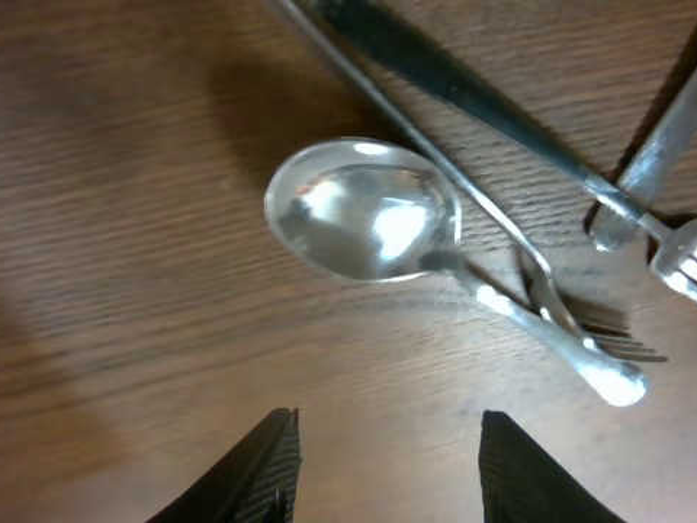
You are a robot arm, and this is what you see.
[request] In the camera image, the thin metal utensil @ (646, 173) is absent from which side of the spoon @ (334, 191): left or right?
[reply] left
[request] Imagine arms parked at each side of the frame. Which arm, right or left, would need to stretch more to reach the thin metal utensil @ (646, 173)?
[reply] left
